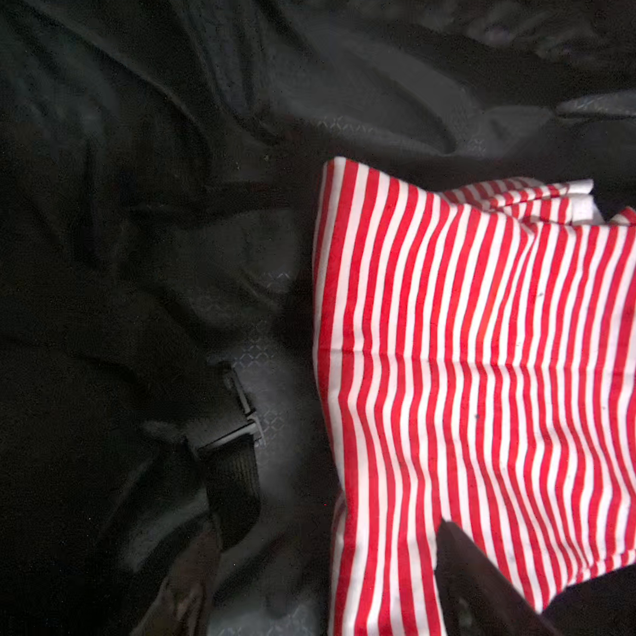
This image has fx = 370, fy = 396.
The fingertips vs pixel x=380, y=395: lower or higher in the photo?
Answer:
Lower.
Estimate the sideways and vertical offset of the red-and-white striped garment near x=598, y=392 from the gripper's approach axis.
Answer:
Right by 14.1 cm / down by 2.5 cm.
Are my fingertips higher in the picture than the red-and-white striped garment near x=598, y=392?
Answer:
No.
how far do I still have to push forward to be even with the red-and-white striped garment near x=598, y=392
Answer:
9.2 cm.
